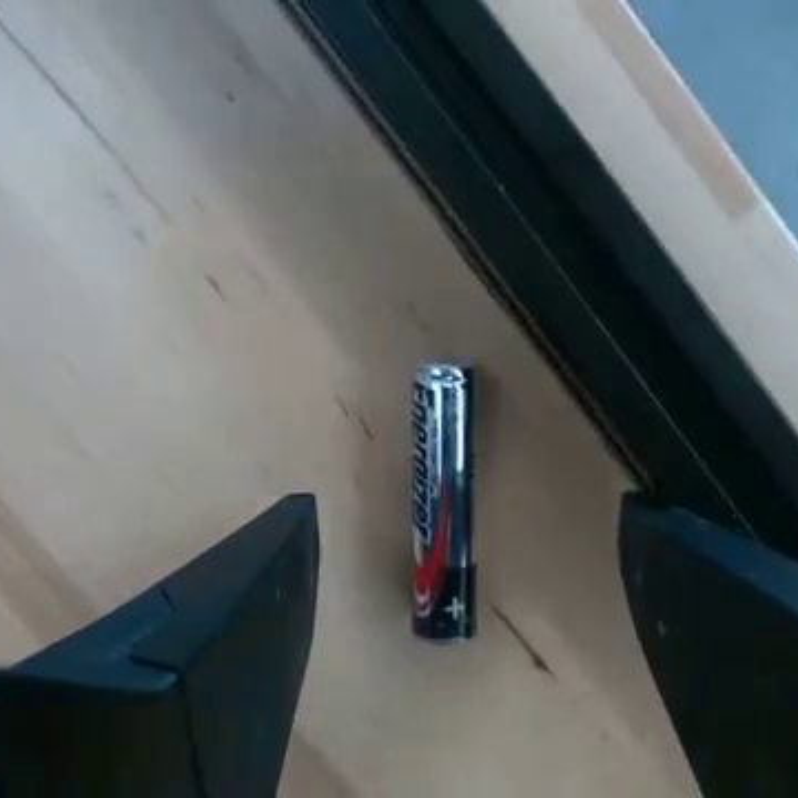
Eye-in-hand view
Answer up or down. In the frame, which way is the single battery near (440, 504) from the black far-edge rail near (544, 264)?
Down
To place the black far-edge rail near (544, 264) at the horizontal centre of the image, should we move it left or right?
Left
